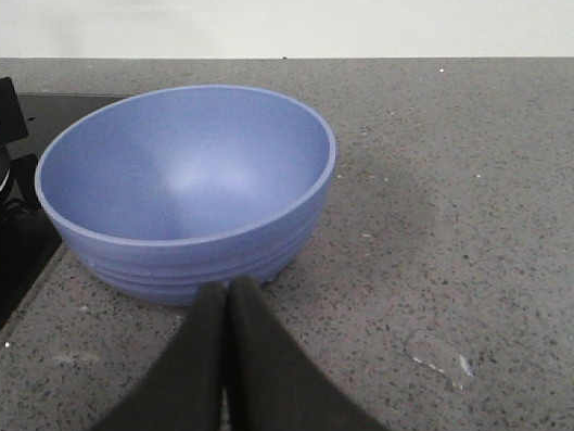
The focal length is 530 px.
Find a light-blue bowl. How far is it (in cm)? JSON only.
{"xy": [177, 190], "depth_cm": 32.9}
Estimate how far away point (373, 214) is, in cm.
32.7
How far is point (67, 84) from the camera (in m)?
0.533
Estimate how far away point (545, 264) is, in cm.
28.2
